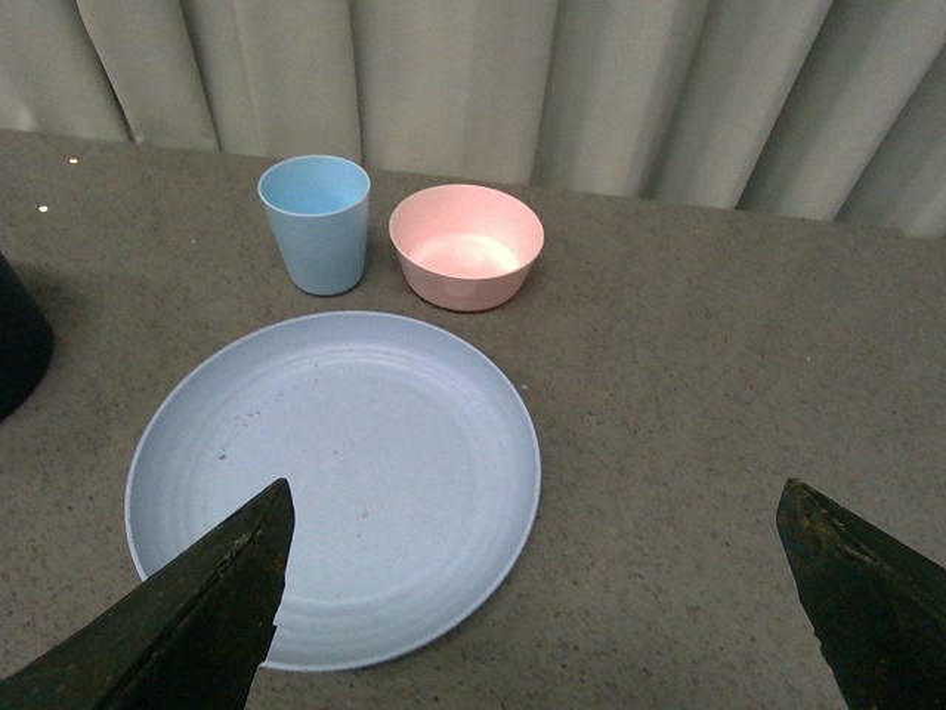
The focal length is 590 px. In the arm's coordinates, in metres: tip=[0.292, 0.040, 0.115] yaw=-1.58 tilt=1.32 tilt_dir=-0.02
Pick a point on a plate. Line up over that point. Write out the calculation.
Plate: at (395, 429)
Going straight down, the gripper lands: below the image
Gap right in the image ~ -0.046 m
Gap up in the image ~ 0.179 m
Image right, in the arm's axes = (cos(yaw), sin(yaw)) = (cos(-1.58), sin(-1.58)) = (-0.009, -1.000)
Image up, in the arm's axes = (-sin(yaw), cos(yaw)) = (1.000, -0.009)
Move = gap right * image right + gap up * image up = -0.046 * (-0.009, -1.000) + 0.179 * (1.000, -0.009) = (0.179, 0.044) m
Goal = tip + move = (0.292, 0.040) + (0.179, 0.044) = (0.471, 0.084) m
Length of the move = sqrt(0.179**2 + 0.044**2) = 0.184 m
Lined up before moving (within 0.02 m)? 0.184 >= 0.02, so no
